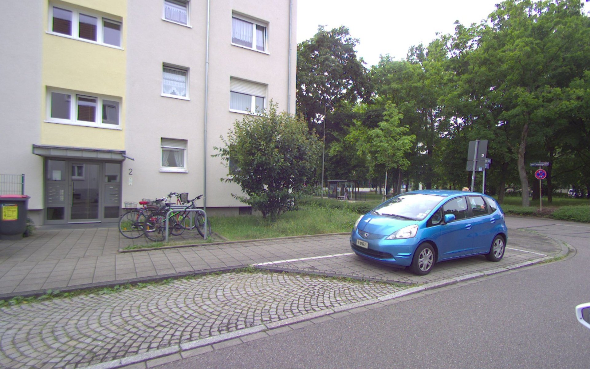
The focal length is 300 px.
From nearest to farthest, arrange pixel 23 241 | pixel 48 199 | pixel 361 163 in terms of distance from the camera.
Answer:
pixel 23 241, pixel 48 199, pixel 361 163

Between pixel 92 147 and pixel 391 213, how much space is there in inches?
358

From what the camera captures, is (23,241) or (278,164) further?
(278,164)

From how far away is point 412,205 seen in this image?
7.48 metres

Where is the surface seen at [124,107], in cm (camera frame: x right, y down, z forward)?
(-616, -273, 1079)

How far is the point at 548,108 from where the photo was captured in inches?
697

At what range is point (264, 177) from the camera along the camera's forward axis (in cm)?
978

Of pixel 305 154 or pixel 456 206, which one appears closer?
pixel 456 206

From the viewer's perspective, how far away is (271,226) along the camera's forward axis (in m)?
8.92

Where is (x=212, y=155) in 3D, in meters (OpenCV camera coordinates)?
(-3.47, -1.24, 12.39)

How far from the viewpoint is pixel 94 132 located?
10.4m

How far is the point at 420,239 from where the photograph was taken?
5515mm

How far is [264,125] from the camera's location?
9.65 meters

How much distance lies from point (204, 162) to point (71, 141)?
4.36m

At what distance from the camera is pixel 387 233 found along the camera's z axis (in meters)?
5.64

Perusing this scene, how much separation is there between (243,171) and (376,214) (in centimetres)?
489

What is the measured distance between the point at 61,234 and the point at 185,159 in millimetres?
4910

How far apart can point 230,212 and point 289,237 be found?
216 inches

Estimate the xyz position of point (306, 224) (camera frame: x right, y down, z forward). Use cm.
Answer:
(30, 111, 940)

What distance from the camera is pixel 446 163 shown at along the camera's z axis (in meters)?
29.2

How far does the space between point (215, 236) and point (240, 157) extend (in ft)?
8.57

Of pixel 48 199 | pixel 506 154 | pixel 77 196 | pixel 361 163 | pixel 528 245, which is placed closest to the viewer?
pixel 528 245

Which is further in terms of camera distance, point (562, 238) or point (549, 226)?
point (549, 226)
